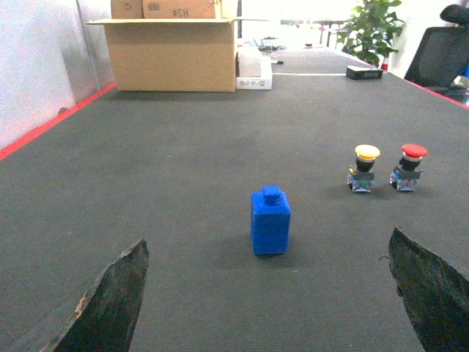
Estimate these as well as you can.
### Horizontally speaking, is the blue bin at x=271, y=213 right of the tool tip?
yes

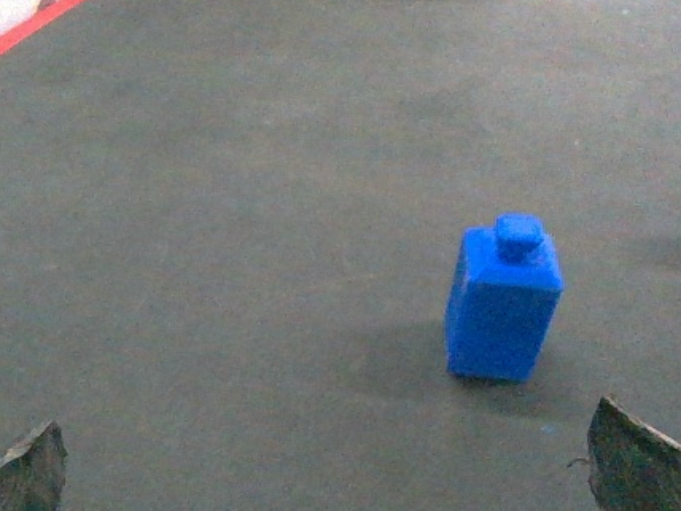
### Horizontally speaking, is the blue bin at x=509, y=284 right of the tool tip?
yes

